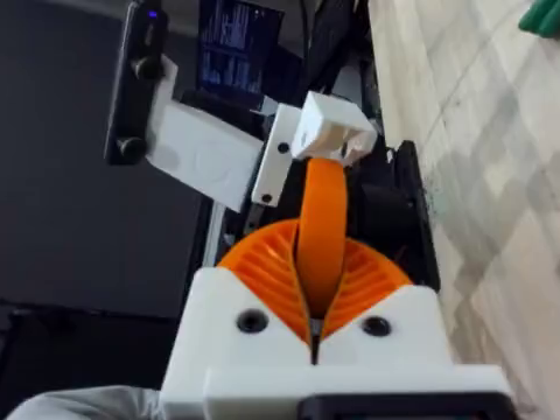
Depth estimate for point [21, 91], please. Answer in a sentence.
The z-distance from the camera to point [21, 91] is 100.1 in.
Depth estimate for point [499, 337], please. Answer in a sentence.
The z-distance from the camera to point [499, 337] is 12.1 in.
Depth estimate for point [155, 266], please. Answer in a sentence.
The z-distance from the camera to point [155, 266] is 92.1 in.
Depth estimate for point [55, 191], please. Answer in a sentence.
The z-distance from the camera to point [55, 191] is 93.3 in.
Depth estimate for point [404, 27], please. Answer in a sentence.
The z-distance from the camera to point [404, 27] is 24.5 in.
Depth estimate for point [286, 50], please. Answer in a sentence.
The z-distance from the camera to point [286, 50] is 85.7 in.
